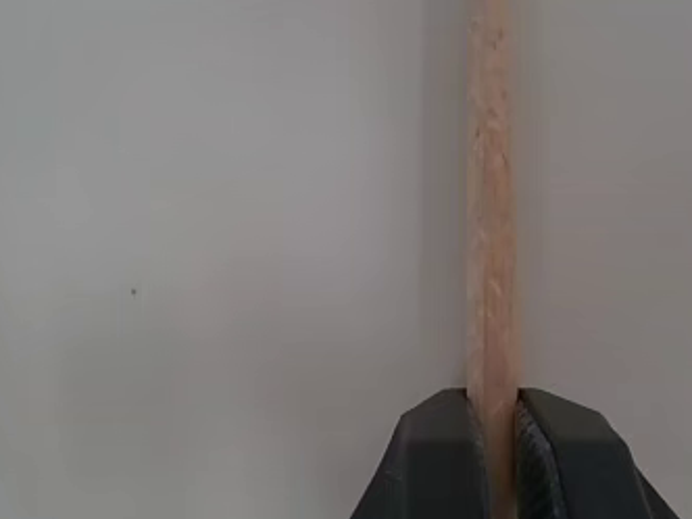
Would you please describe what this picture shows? A dark gripper is holding a long, thin, light brown stick-like object above a plain pale grey surface with a tiny dark speck on it.
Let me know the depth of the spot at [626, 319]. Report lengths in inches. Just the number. 4
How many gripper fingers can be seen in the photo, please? There are two gripper fingers in view.
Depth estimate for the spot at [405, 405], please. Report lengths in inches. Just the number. 4
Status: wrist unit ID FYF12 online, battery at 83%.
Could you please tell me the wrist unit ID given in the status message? The wrist unit ID is FYF12.
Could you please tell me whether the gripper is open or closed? The gripper is closed around a long, thin object.
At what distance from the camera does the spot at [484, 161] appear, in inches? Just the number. 4
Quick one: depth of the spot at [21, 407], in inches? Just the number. 4
